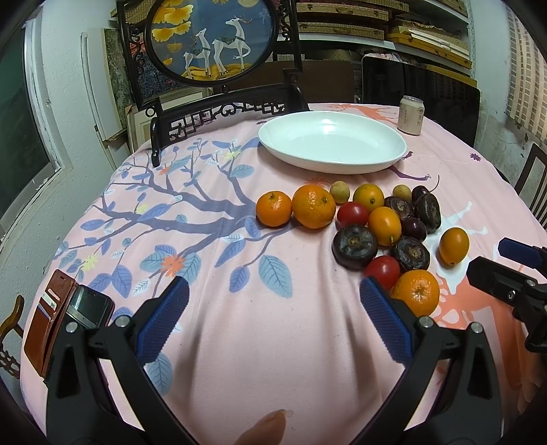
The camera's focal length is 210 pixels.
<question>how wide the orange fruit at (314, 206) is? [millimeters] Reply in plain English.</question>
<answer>I'd estimate 45 mm.</answer>
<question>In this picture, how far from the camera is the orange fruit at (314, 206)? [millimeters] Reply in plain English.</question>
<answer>Estimated at 193 mm.</answer>
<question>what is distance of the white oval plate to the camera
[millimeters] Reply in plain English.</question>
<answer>Looks like 355 mm.</answer>
